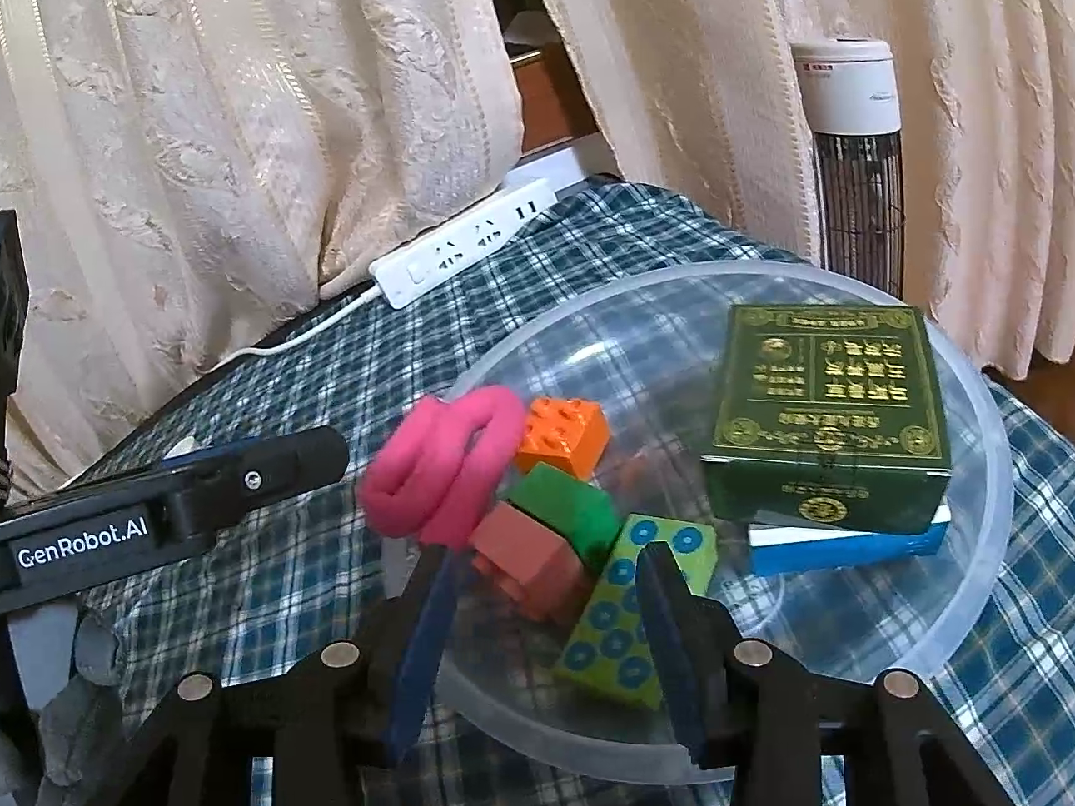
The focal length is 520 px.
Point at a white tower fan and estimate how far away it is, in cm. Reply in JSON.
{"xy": [856, 162], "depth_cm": 42.4}
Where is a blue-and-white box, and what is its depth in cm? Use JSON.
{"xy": [848, 545], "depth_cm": 12.8}
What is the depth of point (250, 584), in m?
0.238
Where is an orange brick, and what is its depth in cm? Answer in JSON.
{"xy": [562, 435], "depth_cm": 20.7}
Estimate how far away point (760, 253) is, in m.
0.296
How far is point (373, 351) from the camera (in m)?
0.391
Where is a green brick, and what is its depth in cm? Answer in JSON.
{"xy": [573, 508], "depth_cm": 16.3}
